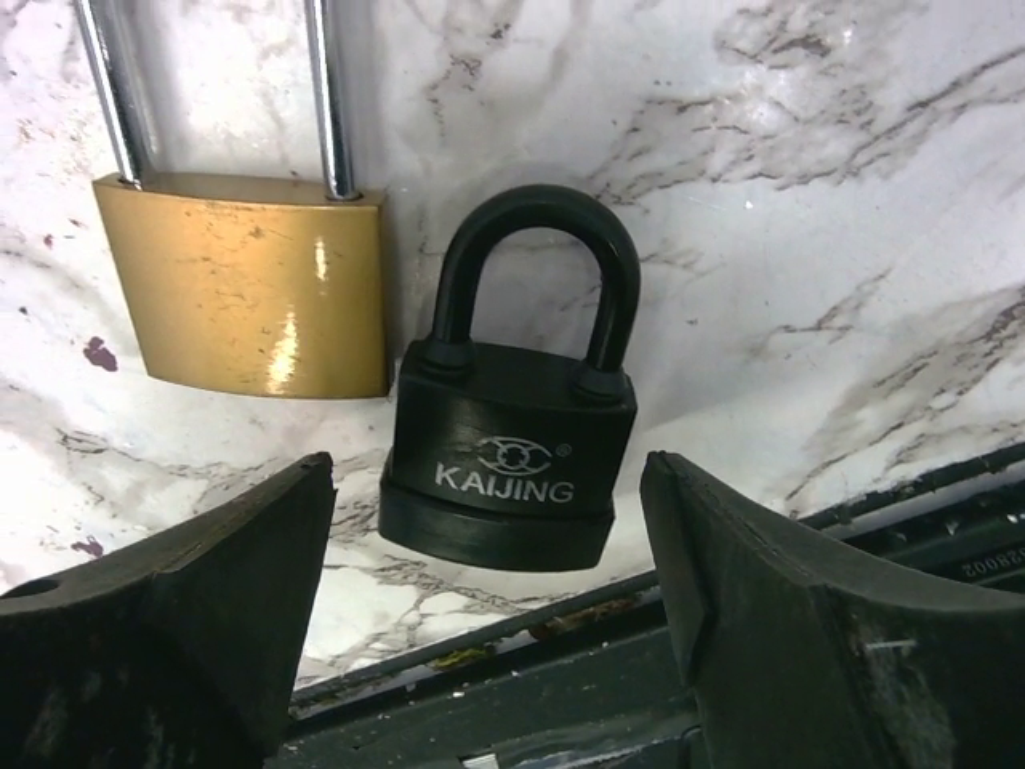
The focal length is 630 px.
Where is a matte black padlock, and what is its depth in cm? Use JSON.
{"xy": [510, 433], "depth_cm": 13.3}
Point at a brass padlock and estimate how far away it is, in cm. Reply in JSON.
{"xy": [244, 285], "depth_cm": 12.6}
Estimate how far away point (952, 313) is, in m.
0.143
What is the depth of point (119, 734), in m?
0.071
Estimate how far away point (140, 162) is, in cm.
12.2
